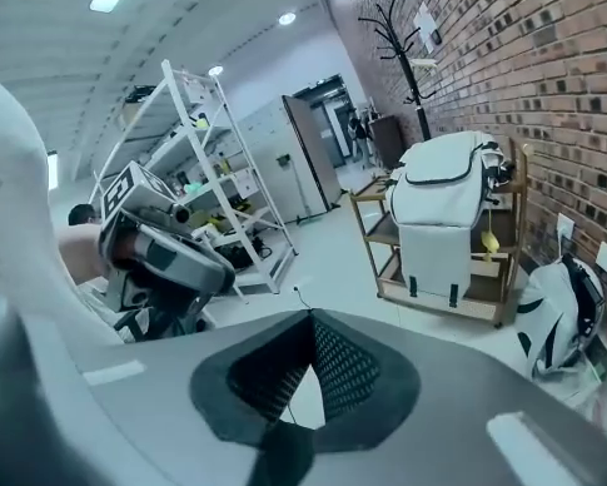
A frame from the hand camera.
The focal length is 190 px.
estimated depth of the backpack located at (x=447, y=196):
463 mm
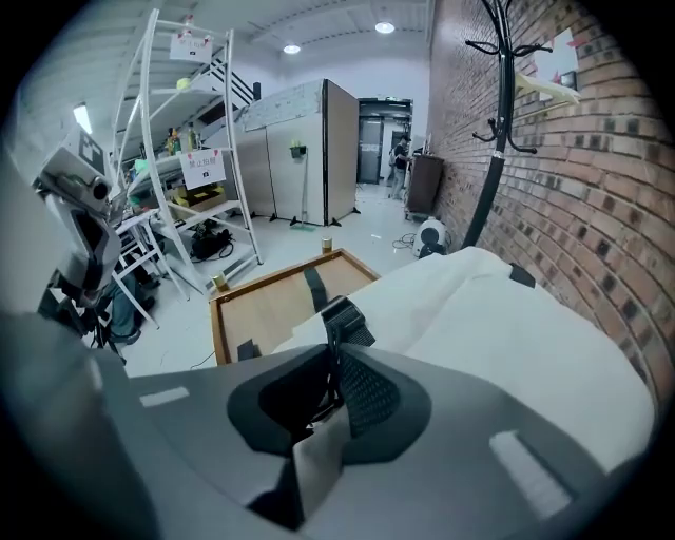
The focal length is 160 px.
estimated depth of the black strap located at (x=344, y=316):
130 mm
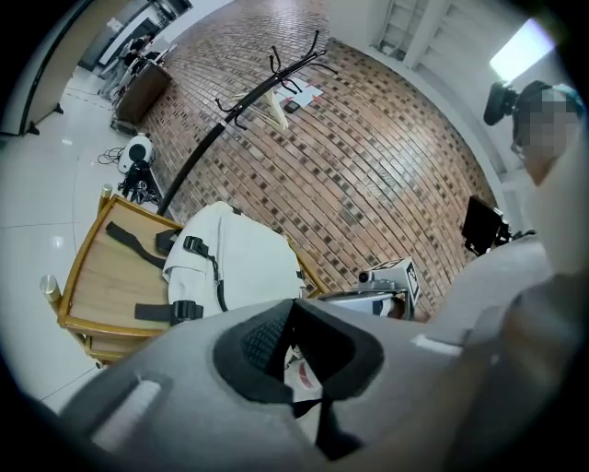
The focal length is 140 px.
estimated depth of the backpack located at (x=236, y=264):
275 mm
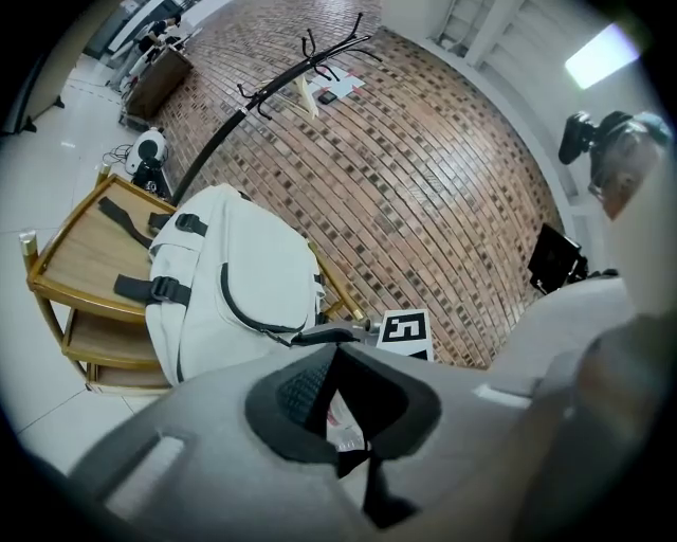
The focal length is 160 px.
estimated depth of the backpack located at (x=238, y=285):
236 mm
